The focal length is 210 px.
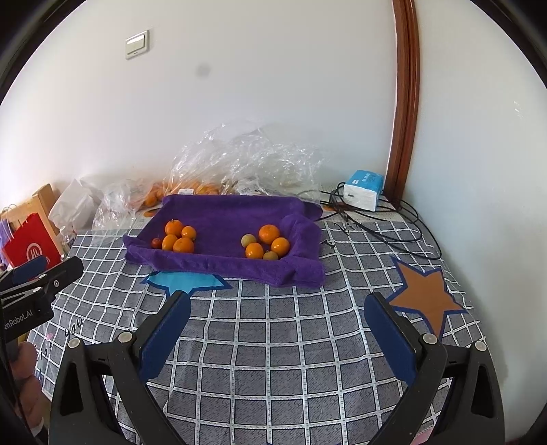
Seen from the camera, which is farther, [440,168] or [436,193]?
[436,193]

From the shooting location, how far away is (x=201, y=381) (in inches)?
7.81

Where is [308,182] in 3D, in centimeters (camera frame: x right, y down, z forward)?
(8.3, -13.6, 55.1)

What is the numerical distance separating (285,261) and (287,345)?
0.12 meters

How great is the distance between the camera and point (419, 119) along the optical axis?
17.39 inches

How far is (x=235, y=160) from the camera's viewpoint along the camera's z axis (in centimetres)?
55.0

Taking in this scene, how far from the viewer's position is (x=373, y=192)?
1.543 feet

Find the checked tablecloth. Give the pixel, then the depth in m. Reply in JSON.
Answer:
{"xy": [274, 342], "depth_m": 0.251}

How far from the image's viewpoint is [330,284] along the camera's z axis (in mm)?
321

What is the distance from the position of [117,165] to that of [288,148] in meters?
0.60

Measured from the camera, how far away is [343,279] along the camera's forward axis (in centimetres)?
32.0

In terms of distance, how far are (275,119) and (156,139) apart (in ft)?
1.22

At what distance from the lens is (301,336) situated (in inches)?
10.07

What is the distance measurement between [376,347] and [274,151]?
18.83 inches

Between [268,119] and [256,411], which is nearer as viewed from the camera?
[256,411]

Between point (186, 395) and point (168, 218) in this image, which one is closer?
point (186, 395)

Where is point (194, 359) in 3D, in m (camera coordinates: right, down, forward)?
(-0.107, 0.163, 0.220)

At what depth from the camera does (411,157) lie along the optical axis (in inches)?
20.76
